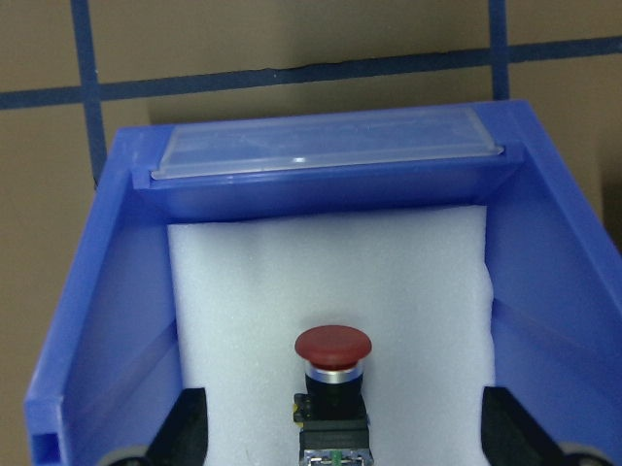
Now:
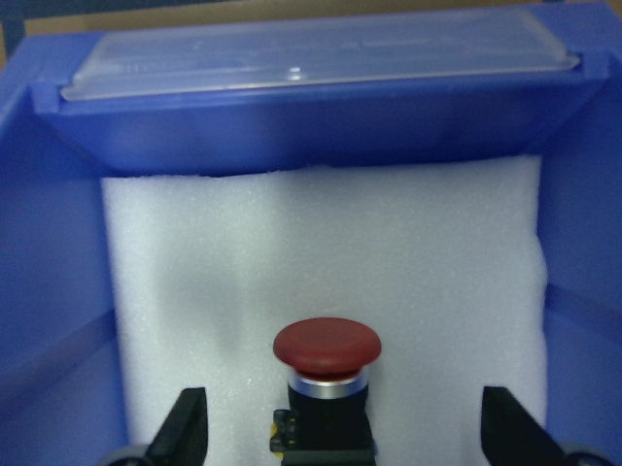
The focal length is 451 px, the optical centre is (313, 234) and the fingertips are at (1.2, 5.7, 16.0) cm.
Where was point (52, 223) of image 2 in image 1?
[136, 263]
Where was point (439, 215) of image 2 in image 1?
[413, 249]
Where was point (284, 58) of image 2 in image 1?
[302, 148]
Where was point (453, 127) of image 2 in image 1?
[421, 189]
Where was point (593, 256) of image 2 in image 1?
[524, 281]
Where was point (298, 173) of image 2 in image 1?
[311, 219]
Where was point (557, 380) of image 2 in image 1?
[503, 371]
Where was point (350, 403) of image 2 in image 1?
[350, 386]
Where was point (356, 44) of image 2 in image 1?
[353, 133]
